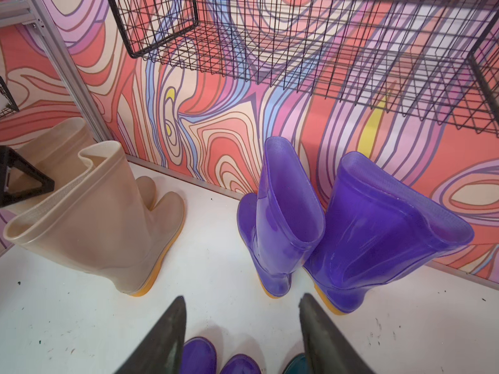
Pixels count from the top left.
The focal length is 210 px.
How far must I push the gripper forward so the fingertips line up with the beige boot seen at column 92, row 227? 17 cm or so.
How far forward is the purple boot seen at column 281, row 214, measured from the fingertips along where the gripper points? 13 cm more.
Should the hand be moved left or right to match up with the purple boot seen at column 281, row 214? The answer is right.
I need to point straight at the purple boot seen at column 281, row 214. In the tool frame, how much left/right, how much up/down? Go 4 cm to the right and 4 cm down.
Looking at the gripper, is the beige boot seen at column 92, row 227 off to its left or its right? Left, as far as I can tell.
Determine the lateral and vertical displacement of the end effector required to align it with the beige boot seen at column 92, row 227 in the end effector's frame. In the gripper's own frame, pointing the fingers straight at the beige boot seen at column 92, row 227 calls for a shift of 21 cm to the left and 9 cm down.
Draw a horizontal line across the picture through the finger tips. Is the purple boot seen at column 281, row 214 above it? Yes.
